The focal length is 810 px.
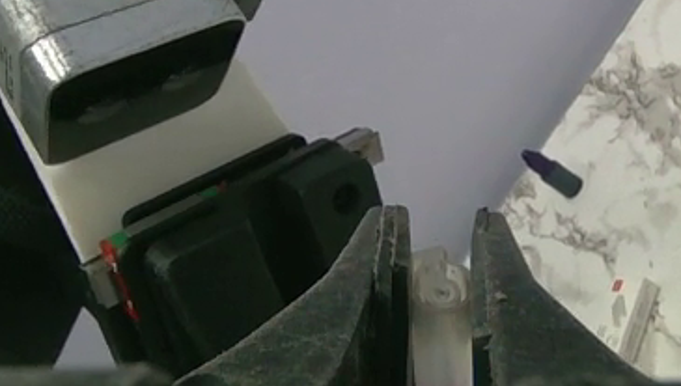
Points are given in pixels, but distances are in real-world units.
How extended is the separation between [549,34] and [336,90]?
21.6 cm

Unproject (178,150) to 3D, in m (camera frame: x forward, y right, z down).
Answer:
(0.196, -0.037, -0.010)

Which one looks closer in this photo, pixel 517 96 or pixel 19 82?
pixel 19 82

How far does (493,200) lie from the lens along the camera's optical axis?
80.7 cm

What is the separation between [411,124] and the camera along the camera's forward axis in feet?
2.52

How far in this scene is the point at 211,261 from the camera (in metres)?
0.18

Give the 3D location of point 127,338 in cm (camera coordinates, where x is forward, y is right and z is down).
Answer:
(20.3, -4.8, 3.3)

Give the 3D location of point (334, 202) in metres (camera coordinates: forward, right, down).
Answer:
(0.199, -0.001, 0.002)

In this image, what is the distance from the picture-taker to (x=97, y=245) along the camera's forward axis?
0.19 metres

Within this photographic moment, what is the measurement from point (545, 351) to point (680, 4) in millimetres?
664

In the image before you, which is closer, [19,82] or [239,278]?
[19,82]

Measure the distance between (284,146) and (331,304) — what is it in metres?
0.11

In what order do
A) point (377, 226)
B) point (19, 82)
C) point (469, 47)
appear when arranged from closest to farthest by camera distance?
point (377, 226), point (19, 82), point (469, 47)

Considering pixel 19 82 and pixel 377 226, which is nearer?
pixel 377 226

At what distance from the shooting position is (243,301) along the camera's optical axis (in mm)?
186

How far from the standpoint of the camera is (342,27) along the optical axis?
727 millimetres

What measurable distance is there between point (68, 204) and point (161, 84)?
0.04 meters

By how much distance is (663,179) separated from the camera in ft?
1.87

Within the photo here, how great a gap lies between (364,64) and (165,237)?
571mm

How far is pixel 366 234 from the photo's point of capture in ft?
0.42

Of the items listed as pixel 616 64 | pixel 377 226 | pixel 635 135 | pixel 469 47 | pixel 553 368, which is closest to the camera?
pixel 553 368

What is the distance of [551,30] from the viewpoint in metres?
0.77

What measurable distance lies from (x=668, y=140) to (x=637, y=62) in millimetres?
117
